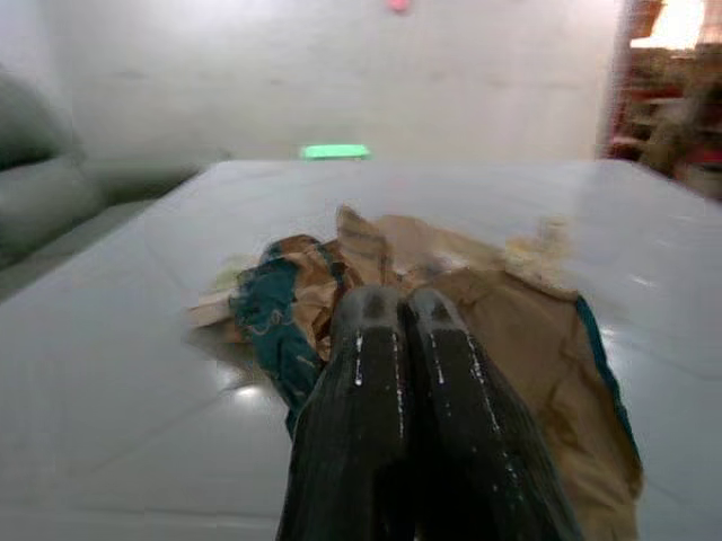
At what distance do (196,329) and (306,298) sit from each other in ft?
0.754

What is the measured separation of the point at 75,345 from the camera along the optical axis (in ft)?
0.998

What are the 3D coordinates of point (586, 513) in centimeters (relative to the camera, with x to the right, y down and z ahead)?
(4.3, 4.7, 8.8)

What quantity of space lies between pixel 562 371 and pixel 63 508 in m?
0.207

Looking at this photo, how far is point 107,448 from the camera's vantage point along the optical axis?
22.2 cm

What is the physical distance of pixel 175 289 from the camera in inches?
15.06

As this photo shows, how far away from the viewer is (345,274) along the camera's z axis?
0.127 metres

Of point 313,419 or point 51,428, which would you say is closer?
point 313,419

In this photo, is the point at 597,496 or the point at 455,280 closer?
the point at 597,496

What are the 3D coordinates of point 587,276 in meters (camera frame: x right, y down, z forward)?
(0.192, 0.004, 0.392)

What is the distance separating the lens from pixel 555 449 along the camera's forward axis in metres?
0.098

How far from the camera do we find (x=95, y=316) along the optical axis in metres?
0.341

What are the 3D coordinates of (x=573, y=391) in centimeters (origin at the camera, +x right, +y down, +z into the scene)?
(4.8, 2.8, 10.5)

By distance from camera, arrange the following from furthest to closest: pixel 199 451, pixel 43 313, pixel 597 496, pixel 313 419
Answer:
1. pixel 43 313
2. pixel 199 451
3. pixel 597 496
4. pixel 313 419

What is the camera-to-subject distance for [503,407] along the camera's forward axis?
64 millimetres

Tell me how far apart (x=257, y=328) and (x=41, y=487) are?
165 mm

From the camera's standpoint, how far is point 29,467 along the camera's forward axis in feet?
0.696

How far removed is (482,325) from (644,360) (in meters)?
0.223

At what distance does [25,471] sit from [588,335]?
0.802 ft

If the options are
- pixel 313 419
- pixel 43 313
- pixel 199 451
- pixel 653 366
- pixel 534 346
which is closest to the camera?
pixel 313 419

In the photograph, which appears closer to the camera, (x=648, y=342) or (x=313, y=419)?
(x=313, y=419)

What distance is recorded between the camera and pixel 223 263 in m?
0.434

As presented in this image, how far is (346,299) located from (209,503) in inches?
5.75
